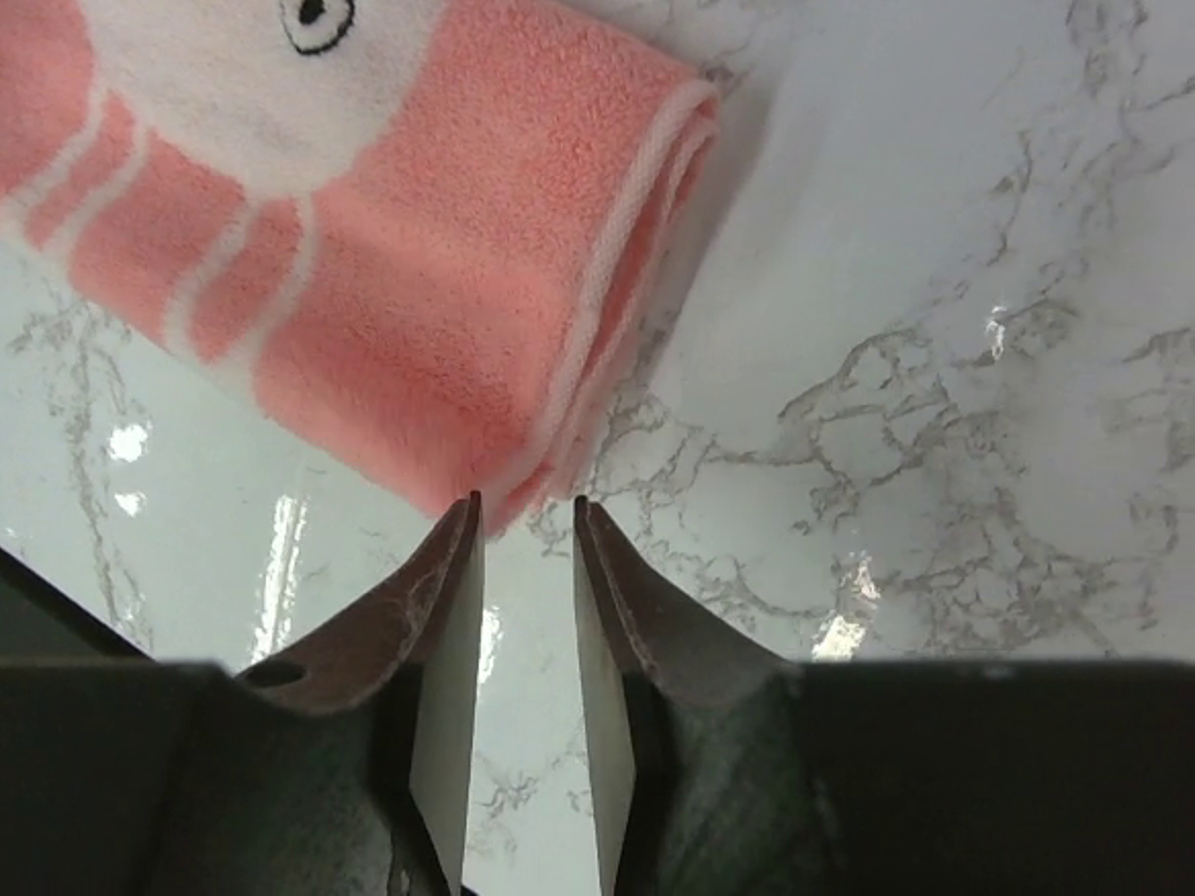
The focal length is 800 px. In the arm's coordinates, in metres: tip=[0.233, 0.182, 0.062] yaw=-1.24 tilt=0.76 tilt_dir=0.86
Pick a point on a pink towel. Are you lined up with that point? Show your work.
Pink towel: at (361, 174)
Where the gripper would land, going straight down: (623, 446)
Error right in the image ≈ -0.055 m
Error up in the image ≈ 0.064 m
Image right, in the arm's axes = (cos(yaw), sin(yaw)) = (cos(-1.24), sin(-1.24)) = (0.325, -0.946)
Image up, in the arm's axes = (-sin(yaw), cos(yaw)) = (0.946, 0.325)
Move = error right · image right + error up · image up = -0.055 · (0.325, -0.946) + 0.064 · (0.946, 0.325) = (0.043, 0.073) m
Target = tip + move = (0.233, 0.182) + (0.043, 0.073) = (0.276, 0.255) m
Distance to move = √(0.043² + 0.073²) = 0.085 m
Lined up (within 0.02 m)? 0.085 ≥ 0.02, so no
